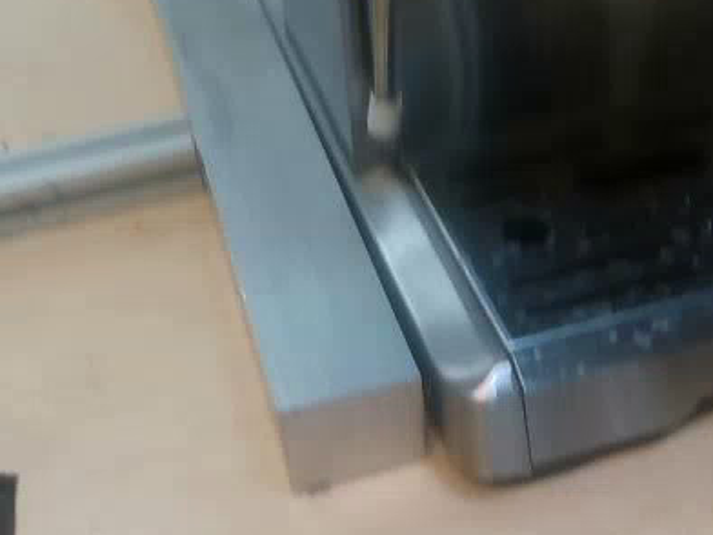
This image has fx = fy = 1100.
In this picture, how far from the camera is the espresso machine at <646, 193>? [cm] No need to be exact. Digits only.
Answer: 42
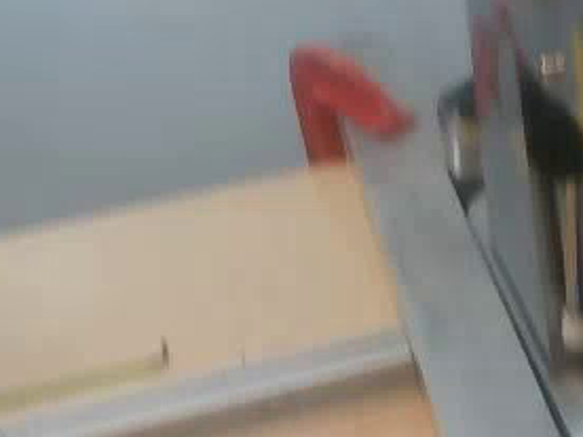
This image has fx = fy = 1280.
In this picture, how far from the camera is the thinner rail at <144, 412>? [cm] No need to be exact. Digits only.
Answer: 66
